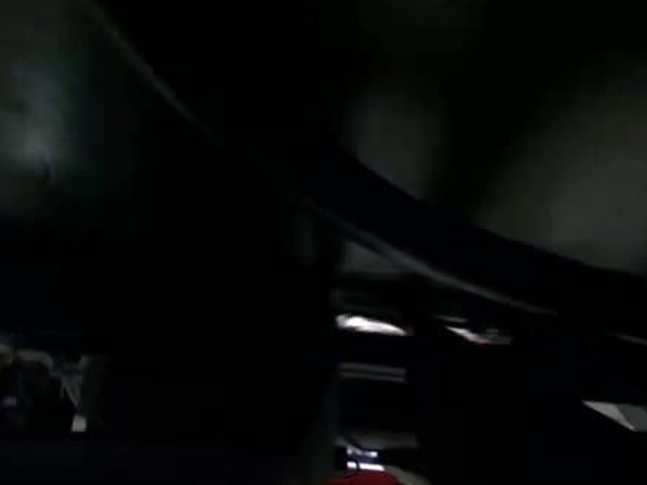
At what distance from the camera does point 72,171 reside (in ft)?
0.28

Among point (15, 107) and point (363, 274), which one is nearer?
point (15, 107)

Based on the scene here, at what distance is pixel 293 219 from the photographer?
0.09 m

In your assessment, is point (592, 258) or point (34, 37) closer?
point (34, 37)

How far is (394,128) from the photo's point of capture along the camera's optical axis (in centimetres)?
7.3

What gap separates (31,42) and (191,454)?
2.41 inches

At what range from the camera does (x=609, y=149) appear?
7.5 centimetres

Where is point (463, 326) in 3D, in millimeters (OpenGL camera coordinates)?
(33, -20, -112)

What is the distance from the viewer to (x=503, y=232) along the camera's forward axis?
8.9cm

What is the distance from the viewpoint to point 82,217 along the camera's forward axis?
0.309ft

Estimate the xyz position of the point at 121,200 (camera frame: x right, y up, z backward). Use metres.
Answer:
(-0.038, 0.008, -0.090)

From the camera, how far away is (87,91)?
0.235 feet

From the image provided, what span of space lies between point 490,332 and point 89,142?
9.1 centimetres

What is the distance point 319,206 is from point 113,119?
0.04 m

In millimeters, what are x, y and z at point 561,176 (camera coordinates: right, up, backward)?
(39, 11, -79)

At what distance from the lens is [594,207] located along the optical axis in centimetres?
8.4

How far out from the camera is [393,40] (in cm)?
6.3

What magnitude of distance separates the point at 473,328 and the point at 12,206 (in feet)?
0.33

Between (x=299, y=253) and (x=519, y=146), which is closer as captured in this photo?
(x=519, y=146)
